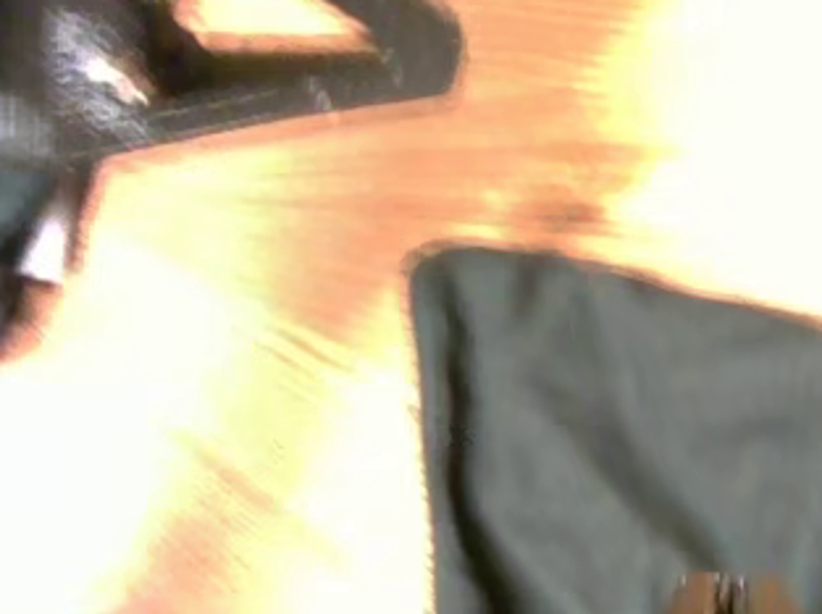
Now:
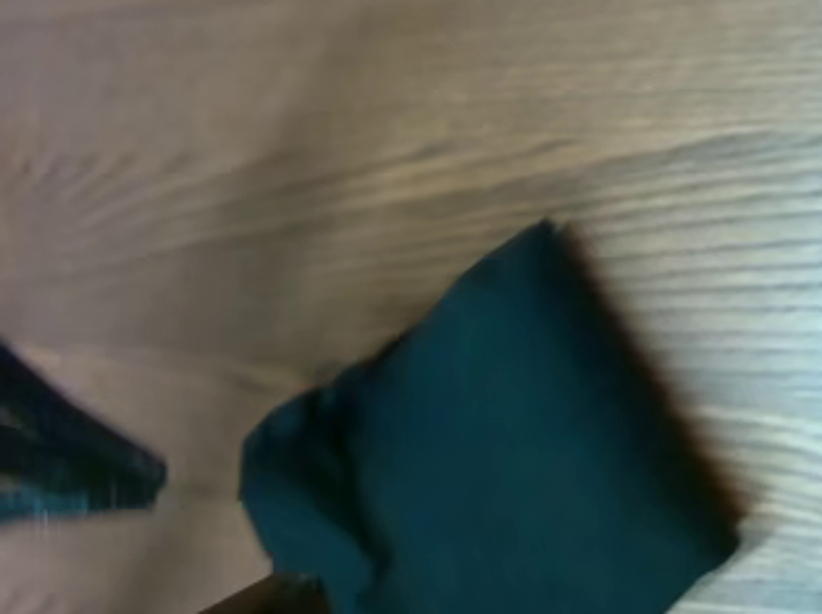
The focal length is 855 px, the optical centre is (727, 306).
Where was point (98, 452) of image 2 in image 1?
moved
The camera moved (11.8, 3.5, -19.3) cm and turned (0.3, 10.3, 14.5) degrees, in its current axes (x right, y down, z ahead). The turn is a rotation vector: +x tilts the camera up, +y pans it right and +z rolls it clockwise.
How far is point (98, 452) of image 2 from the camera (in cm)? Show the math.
Match in image 1: it moved, so can't triangulate
Estimated depth ≈ 24.4 cm
